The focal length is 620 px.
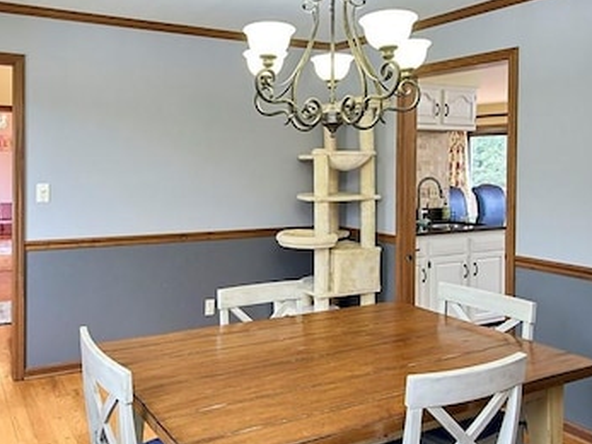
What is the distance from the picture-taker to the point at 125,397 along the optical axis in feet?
4.56

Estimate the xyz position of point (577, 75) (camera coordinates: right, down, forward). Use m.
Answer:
(1.39, -0.72, 3.42)

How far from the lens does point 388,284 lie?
4547mm

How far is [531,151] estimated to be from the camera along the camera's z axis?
12.0 feet

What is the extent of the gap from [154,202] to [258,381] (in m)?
2.65

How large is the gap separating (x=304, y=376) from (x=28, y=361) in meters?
2.62

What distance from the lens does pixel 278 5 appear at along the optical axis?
149 inches

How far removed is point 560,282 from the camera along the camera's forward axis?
348 cm

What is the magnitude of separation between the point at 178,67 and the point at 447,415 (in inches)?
131

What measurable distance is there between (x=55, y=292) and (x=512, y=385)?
3.04 m

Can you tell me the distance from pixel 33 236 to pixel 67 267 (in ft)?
0.96

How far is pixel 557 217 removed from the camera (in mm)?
3521

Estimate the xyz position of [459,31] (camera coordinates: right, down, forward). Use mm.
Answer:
(963, -1134, 4041)

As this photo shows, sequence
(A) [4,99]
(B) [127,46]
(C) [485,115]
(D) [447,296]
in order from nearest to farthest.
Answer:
(D) [447,296], (B) [127,46], (A) [4,99], (C) [485,115]

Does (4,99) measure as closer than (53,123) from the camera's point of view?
No

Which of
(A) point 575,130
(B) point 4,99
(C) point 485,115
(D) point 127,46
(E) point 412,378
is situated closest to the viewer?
(E) point 412,378

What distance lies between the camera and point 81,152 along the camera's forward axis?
3.91 metres

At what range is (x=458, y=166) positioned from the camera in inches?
297

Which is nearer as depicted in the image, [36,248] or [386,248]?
[36,248]

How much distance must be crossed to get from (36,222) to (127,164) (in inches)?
27.9

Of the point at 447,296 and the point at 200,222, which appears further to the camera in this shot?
the point at 200,222

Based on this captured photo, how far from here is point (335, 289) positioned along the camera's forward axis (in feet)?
14.1

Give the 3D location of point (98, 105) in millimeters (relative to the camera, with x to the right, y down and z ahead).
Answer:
(-1282, -753, 3976)
